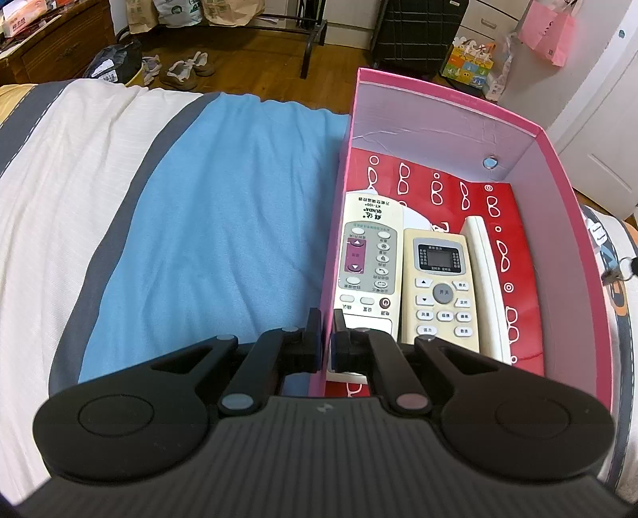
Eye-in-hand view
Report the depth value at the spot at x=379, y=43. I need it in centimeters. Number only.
109.3
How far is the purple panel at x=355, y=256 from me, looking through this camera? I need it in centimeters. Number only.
21.1
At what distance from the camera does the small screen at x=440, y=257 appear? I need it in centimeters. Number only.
21.3
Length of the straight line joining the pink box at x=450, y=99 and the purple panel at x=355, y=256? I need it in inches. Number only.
7.0
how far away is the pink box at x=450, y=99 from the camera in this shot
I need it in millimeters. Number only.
241
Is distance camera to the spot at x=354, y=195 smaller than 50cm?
yes
